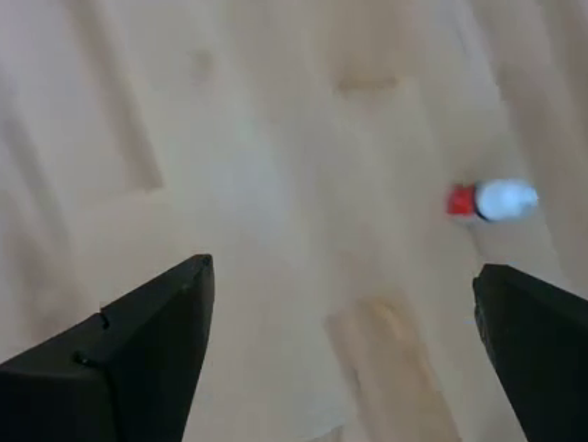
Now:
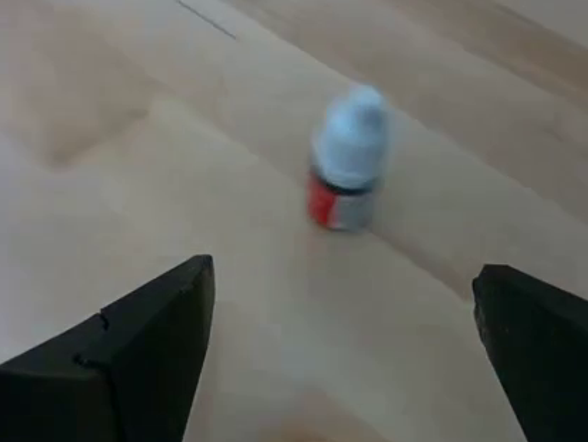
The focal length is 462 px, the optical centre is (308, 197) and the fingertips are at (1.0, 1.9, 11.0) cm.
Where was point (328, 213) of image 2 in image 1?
[459, 213]
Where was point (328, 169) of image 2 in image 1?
[483, 205]
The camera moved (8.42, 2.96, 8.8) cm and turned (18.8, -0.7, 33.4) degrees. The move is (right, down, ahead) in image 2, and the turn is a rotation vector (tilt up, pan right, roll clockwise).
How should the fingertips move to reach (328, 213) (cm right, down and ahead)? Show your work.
Match in image 1: (459, 213)
Lens distortion: small
With the camera's turn undone = (459, 213) rotated by (-18.8, 0.7, -33.4) degrees = (498, 269)
Shift in x = 498 - 328 = 170 px
Pixels from centre = 498 - 308 = 190 px
Depth = (focal length * move right - pixels from centre * move ahead) / shift = (462 * 8.42 - 190 * 8.8) / 170 = (3890.04 - 1672) / 170 = 2218.04 / 170 = 13.0 cm
Right of the camera = (x - centre x) * depth / focal length = (328 - 308) * 13.0 / 462 = 0.6 cm
Down from the camera = (y - centre y) * depth / focal length = (213 - 197) * 13.0 / 462 = 0.5 cm
From the fingertips = (right, down, depth) - fingertips = (0.6, 0.5, 13.0) - (1.0, 1.9, 11.0) = (-0.4, -1.4, 2.0) cm
Between the fingers? no
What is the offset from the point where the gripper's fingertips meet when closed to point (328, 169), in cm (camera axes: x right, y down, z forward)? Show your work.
Match in image 1: (483, 205)
Lens distortion: small
With the camera's turn undone = (483, 205) rotated by (-18.8, 0.7, -33.4) degrees = (512, 249)
Shift in x = 512 - 328 = 184 px
Pixels from centre = 512 - 308 = 204 px
Depth = (focal length * move right - pixels from centre * move ahead) / shift = (462 * 8.42 - 204 * 8.8) / 184 = (3890.04 - 1795.2) / 184 = 2094.84 / 184 = 11.4 cm
Right of the camera = (x - centre x) * depth / focal length = (328 - 308) * 11.4 / 462 = 0.5 cm
Down from the camera = (y - centre y) * depth / focal length = (169 - 197) * 11.4 / 462 = -0.7 cm
From the fingertips = (right, down, depth) - fingertips = (0.5, -0.7, 11.4) - (1.0, 1.9, 11.0) = (-0.5, -2.6, 0.4) cm
Between the fingers? no
